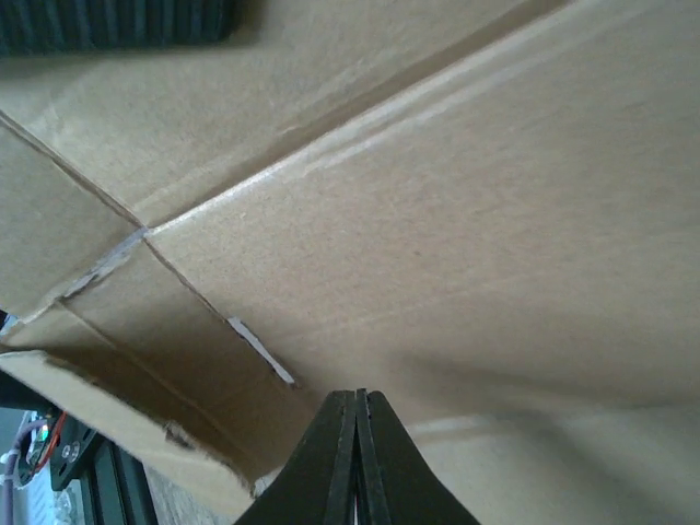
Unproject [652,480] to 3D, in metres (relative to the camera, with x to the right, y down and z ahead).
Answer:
(0.085, 0.061, 0.118)

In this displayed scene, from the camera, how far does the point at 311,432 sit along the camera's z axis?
0.07 m

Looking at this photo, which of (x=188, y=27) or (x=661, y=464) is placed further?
(x=661, y=464)

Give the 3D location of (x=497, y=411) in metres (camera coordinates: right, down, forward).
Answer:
(0.048, 0.048, 0.136)

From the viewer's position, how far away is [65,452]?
1.076ft

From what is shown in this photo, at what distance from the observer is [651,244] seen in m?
0.08

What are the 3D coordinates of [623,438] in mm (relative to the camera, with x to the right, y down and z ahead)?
(80, 51, 123)

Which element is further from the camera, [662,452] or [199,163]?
[662,452]

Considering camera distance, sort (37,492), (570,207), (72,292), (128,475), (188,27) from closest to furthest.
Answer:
(188,27), (570,207), (72,292), (128,475), (37,492)

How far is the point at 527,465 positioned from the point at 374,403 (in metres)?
0.08

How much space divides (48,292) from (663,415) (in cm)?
16.6

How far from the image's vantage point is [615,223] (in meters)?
0.08

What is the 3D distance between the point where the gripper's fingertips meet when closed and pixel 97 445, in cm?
32.0

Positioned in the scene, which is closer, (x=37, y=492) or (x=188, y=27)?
(x=188, y=27)

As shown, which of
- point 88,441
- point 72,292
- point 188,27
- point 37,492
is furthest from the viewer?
point 37,492

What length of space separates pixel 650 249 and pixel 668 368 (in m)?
0.04

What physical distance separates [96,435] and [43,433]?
0.10 metres

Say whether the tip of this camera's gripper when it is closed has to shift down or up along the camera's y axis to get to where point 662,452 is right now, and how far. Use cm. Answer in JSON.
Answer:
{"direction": "down", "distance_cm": 1.8}

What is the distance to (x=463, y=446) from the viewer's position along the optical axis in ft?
0.47

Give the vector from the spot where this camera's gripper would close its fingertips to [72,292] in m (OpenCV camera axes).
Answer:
(-0.071, -0.027, 0.011)

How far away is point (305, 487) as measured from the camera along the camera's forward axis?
57 millimetres

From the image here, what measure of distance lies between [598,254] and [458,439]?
0.09 meters

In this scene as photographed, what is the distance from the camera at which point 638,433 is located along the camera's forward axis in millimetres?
121

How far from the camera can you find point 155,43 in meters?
0.06

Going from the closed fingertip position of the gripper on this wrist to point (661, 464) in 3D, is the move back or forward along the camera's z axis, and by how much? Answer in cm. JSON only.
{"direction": "forward", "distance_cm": 2.2}

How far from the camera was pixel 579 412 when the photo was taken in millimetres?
128
